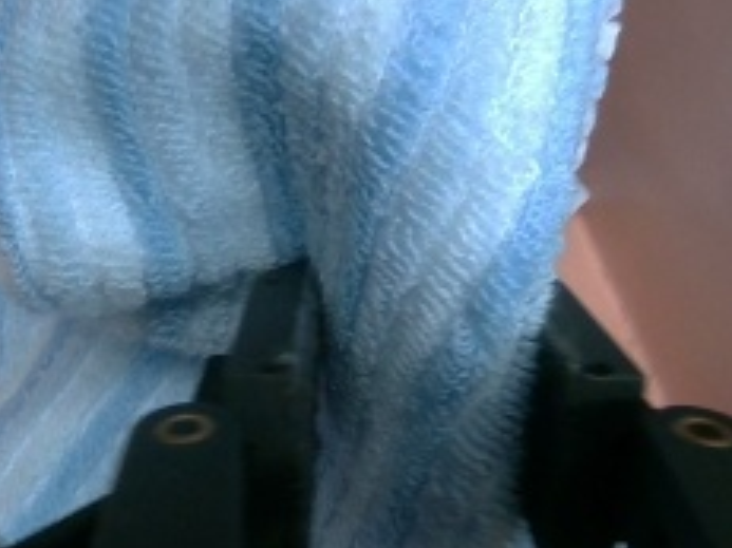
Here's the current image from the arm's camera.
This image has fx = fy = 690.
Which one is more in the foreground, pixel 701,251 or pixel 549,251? Pixel 549,251
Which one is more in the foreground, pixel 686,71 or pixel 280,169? Pixel 280,169
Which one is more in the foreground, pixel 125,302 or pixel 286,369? Pixel 286,369
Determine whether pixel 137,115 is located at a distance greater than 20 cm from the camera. No
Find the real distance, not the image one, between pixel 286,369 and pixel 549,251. 3.3 cm
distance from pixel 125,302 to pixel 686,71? 11.2 cm
